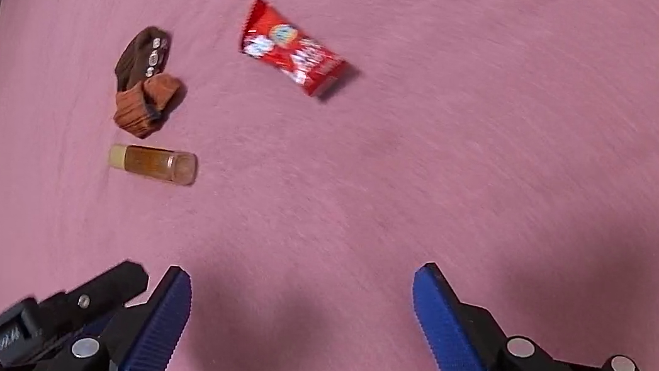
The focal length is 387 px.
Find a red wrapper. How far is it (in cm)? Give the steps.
Location: (291, 47)
Edges: (275, 68), (303, 31)
Size in the image = sqrt((303 - 275)**2 + (68 - 31)**2) = 46 px
Real size ~ 3.5 cm
Depth = focal length * real size / size in the image = 387 * 3.5 / 46 = 29.4 cm
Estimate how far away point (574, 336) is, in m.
0.173
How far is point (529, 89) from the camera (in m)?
0.206
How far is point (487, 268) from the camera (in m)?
0.210
